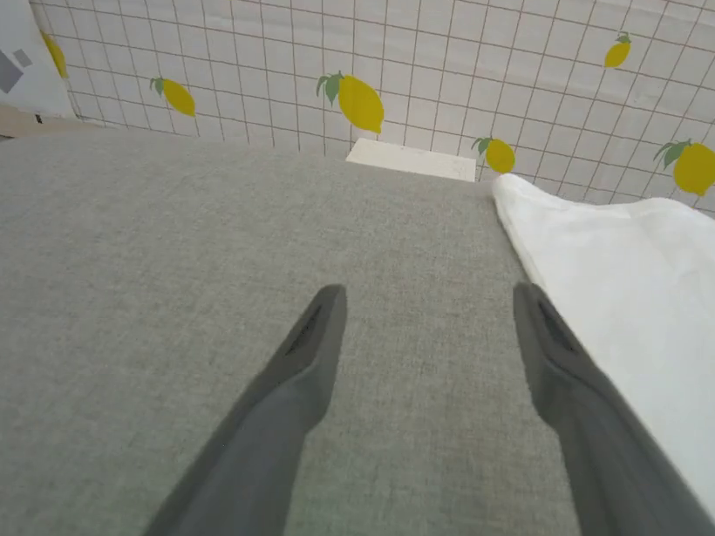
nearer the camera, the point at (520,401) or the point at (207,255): point at (520,401)
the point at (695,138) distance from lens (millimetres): 638
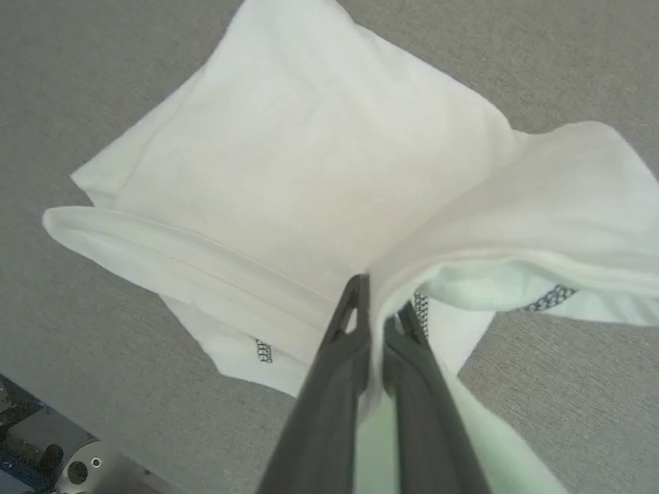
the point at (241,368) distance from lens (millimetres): 211
